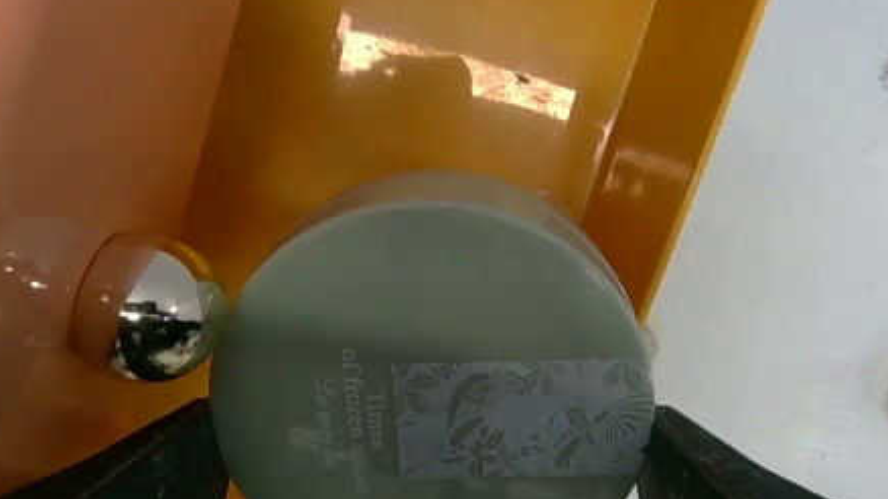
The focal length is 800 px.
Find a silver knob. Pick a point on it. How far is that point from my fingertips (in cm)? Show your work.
Where the fingertips would meet: at (434, 416), depth ≈ 14.9 cm
Silver knob: at (151, 299), depth ≈ 11.6 cm
Ahead = object depth − fingertip depth = 11.6 − 14.9 = -3.3 cm
Right of the fingertips ≈ -4.0 cm
Down from the fingertips ≈ -2.1 cm
Straight-line distance = √(ahead² + right² + down²) = √((-3.3)² + (-4.0)² + (-2.1)²) = 5.6 cm
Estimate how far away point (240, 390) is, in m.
0.129
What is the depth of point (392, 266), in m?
0.122
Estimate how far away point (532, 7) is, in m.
0.222
